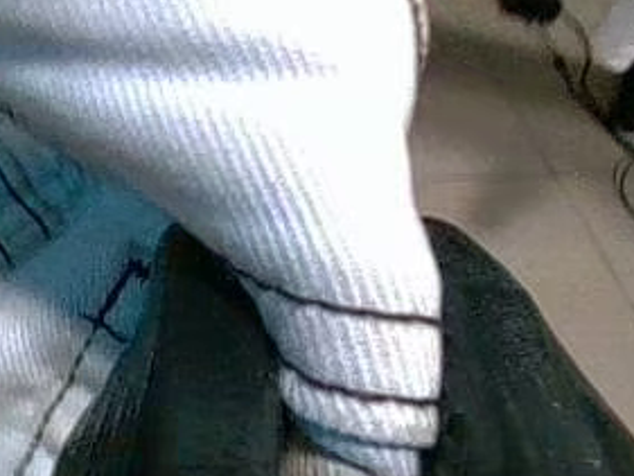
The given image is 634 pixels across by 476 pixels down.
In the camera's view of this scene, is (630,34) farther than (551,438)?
Yes

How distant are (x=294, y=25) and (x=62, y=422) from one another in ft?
0.17

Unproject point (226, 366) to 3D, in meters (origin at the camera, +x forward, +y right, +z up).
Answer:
(0.062, -0.006, -0.009)

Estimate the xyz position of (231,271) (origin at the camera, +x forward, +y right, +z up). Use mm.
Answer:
(68, -6, -2)

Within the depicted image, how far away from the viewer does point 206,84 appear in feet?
0.20

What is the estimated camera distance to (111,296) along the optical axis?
9.5cm

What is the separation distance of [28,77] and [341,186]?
2.4cm

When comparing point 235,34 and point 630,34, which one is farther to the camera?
point 630,34

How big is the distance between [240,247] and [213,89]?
0.01m

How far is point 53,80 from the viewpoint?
0.208ft

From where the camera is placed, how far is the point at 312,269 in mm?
62

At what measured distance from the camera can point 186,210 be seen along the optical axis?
64 mm

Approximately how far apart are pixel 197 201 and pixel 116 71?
0.035 ft

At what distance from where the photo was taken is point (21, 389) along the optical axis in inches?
3.80

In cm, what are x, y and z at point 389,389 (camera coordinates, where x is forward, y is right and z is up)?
(6.3, 0.5, -1.0)

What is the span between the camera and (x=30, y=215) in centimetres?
10.5

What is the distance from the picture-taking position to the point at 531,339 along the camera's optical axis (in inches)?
2.67

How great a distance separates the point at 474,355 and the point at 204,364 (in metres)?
0.02

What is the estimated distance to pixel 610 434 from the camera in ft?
0.21

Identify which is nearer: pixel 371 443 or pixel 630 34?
pixel 371 443

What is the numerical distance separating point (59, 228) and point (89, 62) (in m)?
0.04
